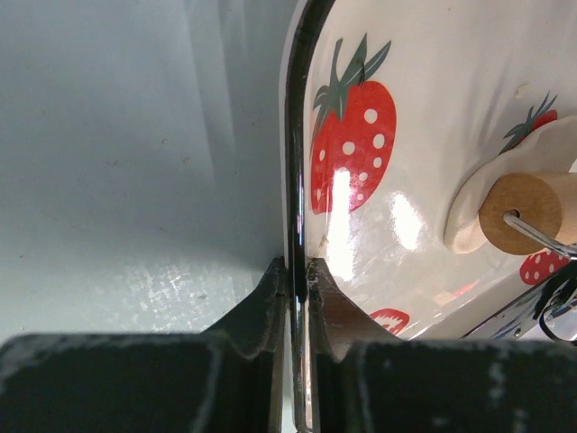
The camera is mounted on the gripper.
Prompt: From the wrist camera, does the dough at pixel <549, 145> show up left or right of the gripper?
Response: right

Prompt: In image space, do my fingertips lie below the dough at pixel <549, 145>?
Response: yes

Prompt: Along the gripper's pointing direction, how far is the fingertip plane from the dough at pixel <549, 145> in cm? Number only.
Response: 8.2

